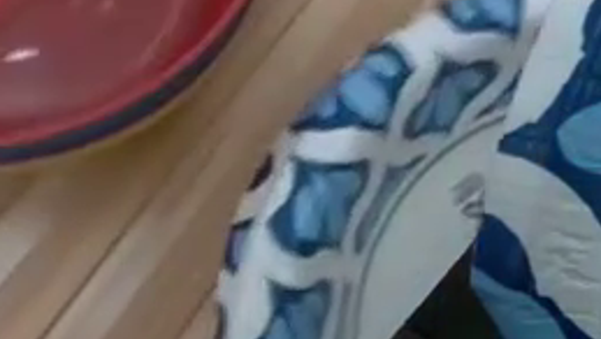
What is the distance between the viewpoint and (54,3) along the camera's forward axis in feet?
0.65

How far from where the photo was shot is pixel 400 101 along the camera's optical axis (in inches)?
6.50

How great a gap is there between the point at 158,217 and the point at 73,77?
4.4 centimetres

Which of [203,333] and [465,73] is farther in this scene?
[203,333]

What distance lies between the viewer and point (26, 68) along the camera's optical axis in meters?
0.19

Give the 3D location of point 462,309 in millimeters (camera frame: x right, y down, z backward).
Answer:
(17, 14, -76)

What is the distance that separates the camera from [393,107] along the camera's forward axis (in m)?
0.17

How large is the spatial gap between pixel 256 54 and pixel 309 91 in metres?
0.02

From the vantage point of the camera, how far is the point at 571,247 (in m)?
0.07

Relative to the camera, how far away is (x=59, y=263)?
21.0cm

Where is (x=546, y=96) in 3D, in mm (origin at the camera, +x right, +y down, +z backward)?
(24, -7, -70)

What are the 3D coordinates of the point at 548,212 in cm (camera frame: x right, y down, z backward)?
(2.4, 0.4, -6.9)

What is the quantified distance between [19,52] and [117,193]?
0.144 feet

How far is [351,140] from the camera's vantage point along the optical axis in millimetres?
162

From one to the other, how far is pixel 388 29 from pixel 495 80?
6.8cm

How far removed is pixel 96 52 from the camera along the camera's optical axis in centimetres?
19.6

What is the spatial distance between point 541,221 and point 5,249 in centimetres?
16.9

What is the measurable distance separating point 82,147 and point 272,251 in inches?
1.71

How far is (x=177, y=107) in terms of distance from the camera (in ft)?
0.73
